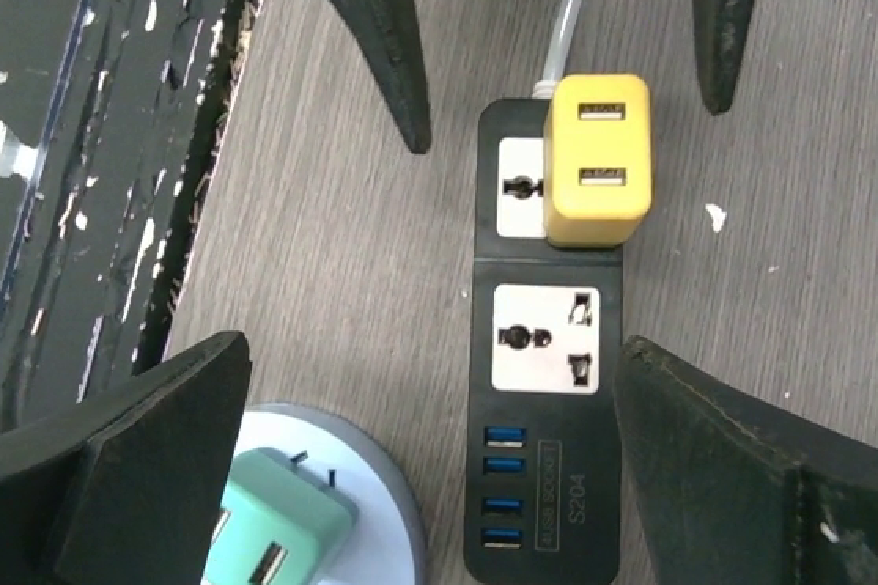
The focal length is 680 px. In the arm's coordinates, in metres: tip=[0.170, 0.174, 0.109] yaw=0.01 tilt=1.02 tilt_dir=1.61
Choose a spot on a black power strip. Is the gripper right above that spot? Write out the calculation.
Black power strip: pixel (546, 323)
Going straight down, the gripper lands at: (439, 357)
Error right in the picture: about 0.035 m
Error up in the picture: about 0.011 m
Picture right, in the arm's axes = (cos(yaw), sin(yaw)) = (cos(0.01), sin(0.01)) = (1.000, 0.010)
Picture up, in the arm's axes = (-sin(yaw), cos(yaw)) = (-0.010, 1.000)
Move = error right * picture right + error up * picture up = 0.035 * (1.000, 0.010) + 0.011 * (-0.010, 1.000) = (0.035, 0.011) m
Target = tip + move = (0.170, 0.174) + (0.035, 0.011) = (0.205, 0.185) m
Distance to move = sqrt(0.035^2 + 0.011^2) = 0.037 m
Lined up (within 0.02 m)? 0.037 >= 0.02, so no
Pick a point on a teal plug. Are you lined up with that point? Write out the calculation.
Teal plug: pixel (287, 518)
Going straight down, the gripper lands at: (439, 357)
Error right in the picture: about -0.037 m
Error up in the picture: about -0.043 m
Picture right, in the arm's axes = (cos(yaw), sin(yaw)) = (cos(0.01), sin(0.01)) = (1.000, 0.010)
Picture up, in the arm's axes = (-sin(yaw), cos(yaw)) = (-0.010, 1.000)
Move = error right * picture right + error up * picture up = -0.037 * (1.000, 0.010) + (-0.043) * (-0.010, 1.000) = (-0.037, -0.043) m
Target = tip + move = (0.170, 0.174) + (-0.037, -0.043) = (0.133, 0.131) m
Distance to move = sqrt((-0.037)^2 + (-0.043)^2) = 0.057 m
Lined up (within 0.02 m)? 0.057 >= 0.02, so no
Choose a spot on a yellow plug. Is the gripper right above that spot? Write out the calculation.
Yellow plug: pixel (597, 126)
Going straight down, the gripper lands at: (439, 357)
Error right in the picture: about 0.044 m
Error up in the picture: about 0.060 m
Picture right, in the arm's axes = (cos(yaw), sin(yaw)) = (cos(0.01), sin(0.01)) = (1.000, 0.010)
Picture up, in the arm's axes = (-sin(yaw), cos(yaw)) = (-0.010, 1.000)
Move = error right * picture right + error up * picture up = 0.044 * (1.000, 0.010) + 0.060 * (-0.010, 1.000) = (0.043, 0.060) m
Target = tip + move = (0.170, 0.174) + (0.043, 0.060) = (0.213, 0.234) m
Distance to move = sqrt(0.043^2 + 0.060^2) = 0.074 m
Lined up (within 0.02 m)? 0.074 >= 0.02, so no
